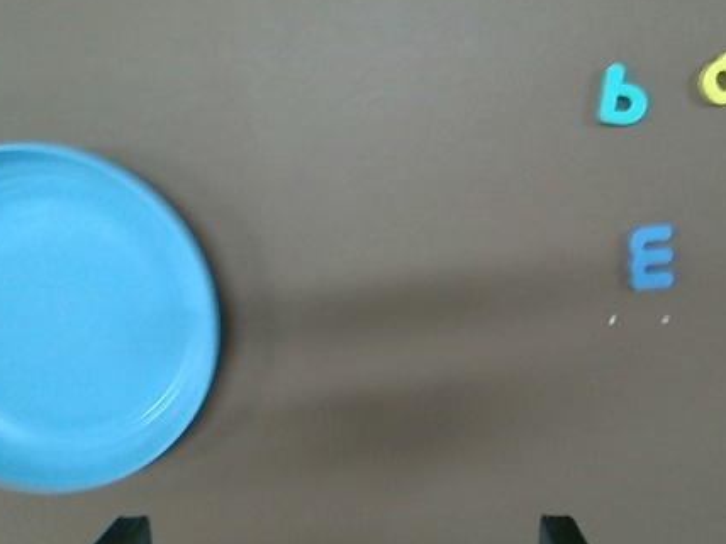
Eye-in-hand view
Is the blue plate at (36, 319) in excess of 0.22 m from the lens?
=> Yes
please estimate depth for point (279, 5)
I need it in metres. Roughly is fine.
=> From where the picture was taken, point (279, 5) is about 0.36 m away.
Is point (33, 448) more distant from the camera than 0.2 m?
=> Yes
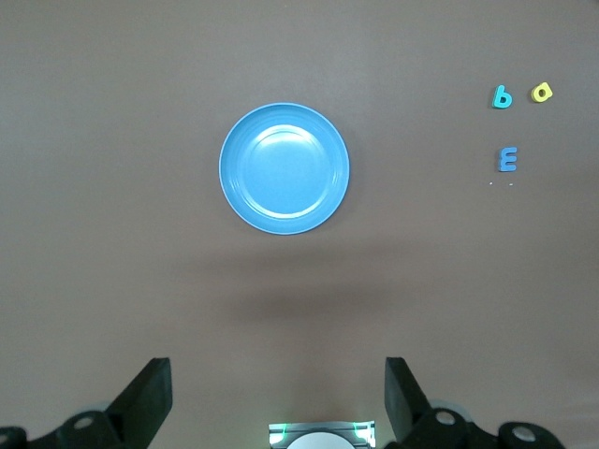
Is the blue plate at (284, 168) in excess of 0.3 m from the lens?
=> Yes
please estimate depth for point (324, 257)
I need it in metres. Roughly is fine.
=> From where the picture was taken, point (324, 257) is about 0.60 m away.
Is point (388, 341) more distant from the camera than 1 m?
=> No
